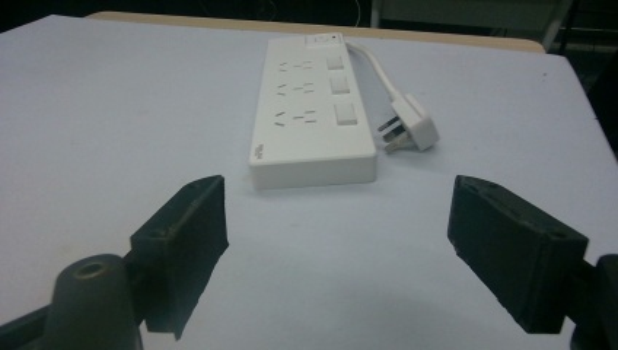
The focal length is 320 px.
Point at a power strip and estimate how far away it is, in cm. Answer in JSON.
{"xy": [312, 146], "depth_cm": 21.8}
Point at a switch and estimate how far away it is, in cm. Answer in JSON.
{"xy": [344, 108], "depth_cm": 24.4}
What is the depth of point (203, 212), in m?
0.08
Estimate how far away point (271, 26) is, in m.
0.52
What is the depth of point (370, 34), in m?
0.47
